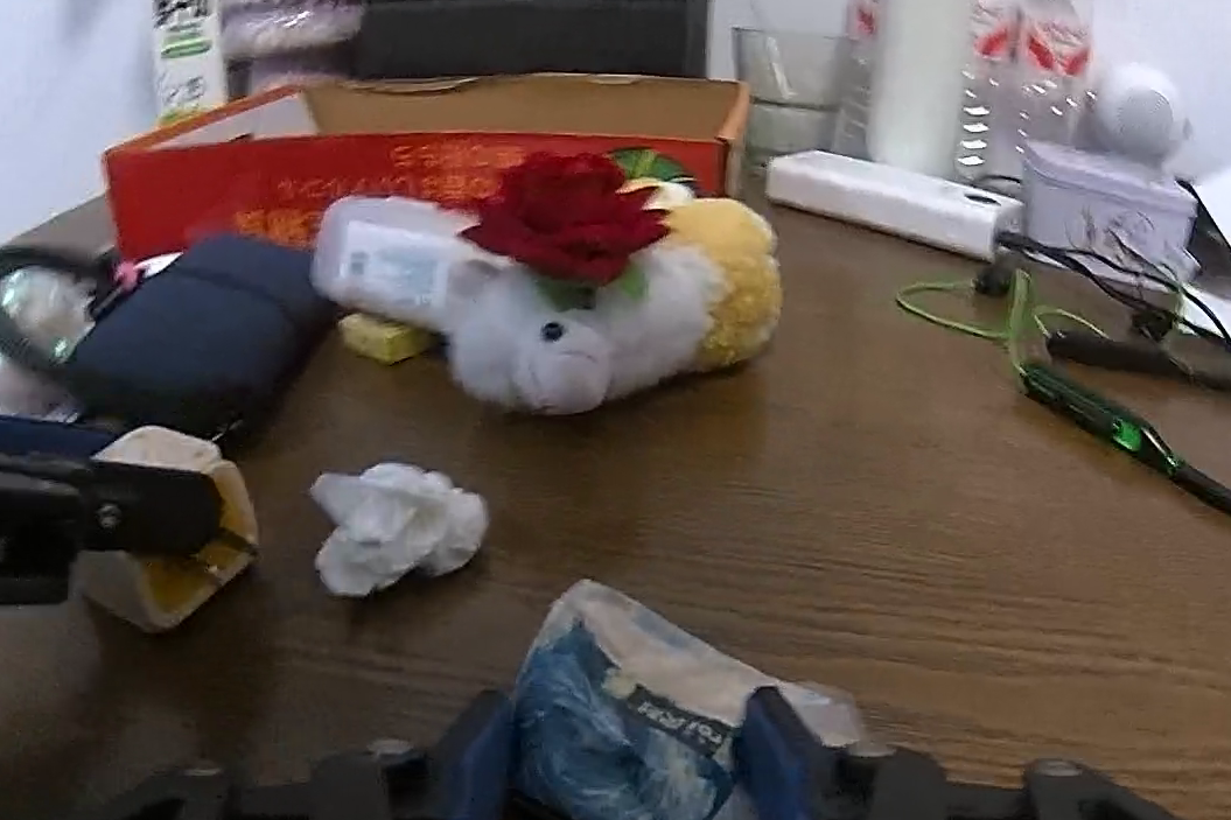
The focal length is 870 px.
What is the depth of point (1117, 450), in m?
0.280
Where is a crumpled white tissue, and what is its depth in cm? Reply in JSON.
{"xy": [396, 525], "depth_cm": 20.2}
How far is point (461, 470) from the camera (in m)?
0.258
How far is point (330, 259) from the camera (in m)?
0.310
